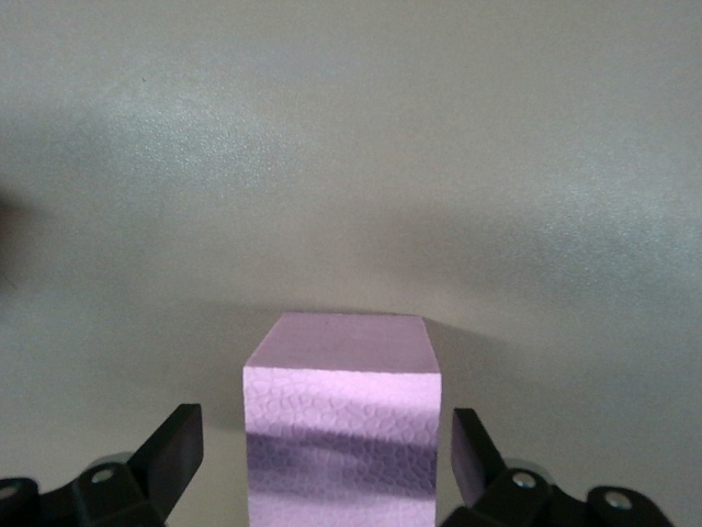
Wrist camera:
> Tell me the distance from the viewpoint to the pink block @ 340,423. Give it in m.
Somewhere near 0.126 meters.
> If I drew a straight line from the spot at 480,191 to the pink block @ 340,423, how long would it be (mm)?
About 105 millimeters, straight-line.
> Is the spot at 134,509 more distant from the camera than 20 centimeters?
nope
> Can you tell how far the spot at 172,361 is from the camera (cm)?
19.3 centimeters.
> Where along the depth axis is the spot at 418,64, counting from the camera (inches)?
That's 6.5 inches.
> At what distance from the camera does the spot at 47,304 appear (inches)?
Maybe 7.6 inches.
